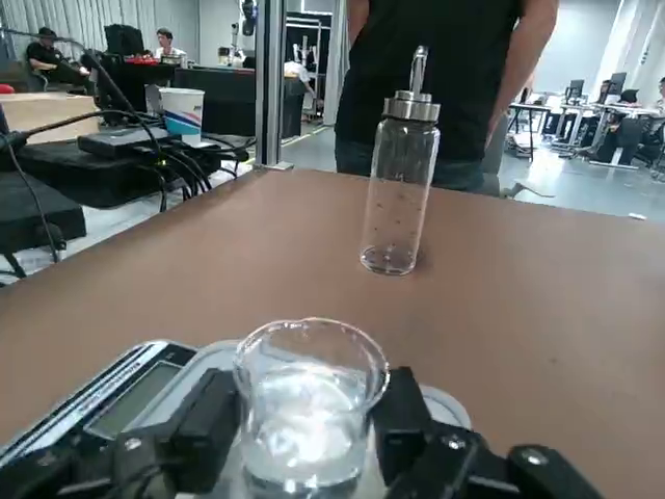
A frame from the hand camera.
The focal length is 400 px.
Operator: Please estimate how far pixel [466, 147] lies from pixel [553, 146]. Give it in cm. Digits only.
Robot: 633.8
Operator: Distance between pixel [506, 286] and the table at pixel [540, 300] please
Give it in cm. Digits only.
Robot: 3.5
Operator: Tell me which of pixel [441, 77] and pixel [121, 46] is more distant from the lens.
Robot: pixel [121, 46]
Operator: Give me the depth of the table at pixel [540, 300]. Give it in cm. Digits only.
Robot: 38.6
